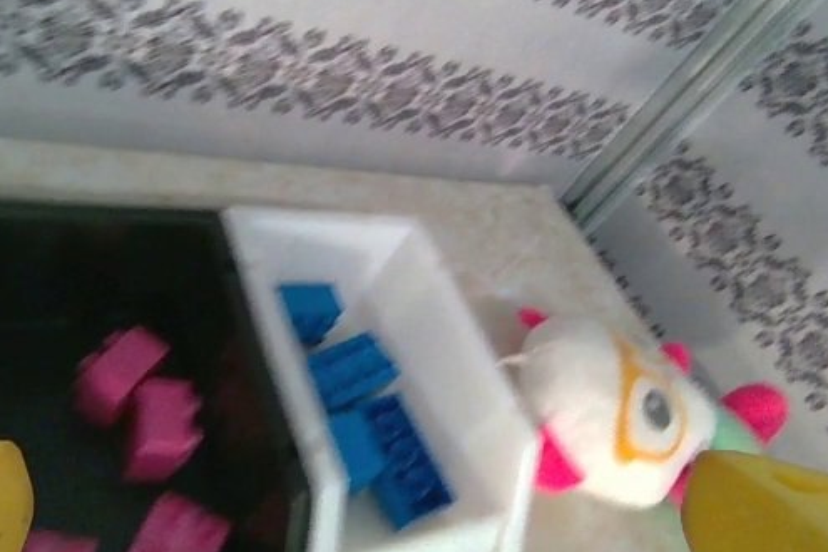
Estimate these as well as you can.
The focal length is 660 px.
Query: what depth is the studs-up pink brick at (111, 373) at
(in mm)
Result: About 283 mm
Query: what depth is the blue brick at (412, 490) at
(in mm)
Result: About 325 mm
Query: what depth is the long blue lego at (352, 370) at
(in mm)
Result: About 358 mm
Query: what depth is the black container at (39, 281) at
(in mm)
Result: About 291 mm
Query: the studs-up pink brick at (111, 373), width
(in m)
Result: About 0.024 m
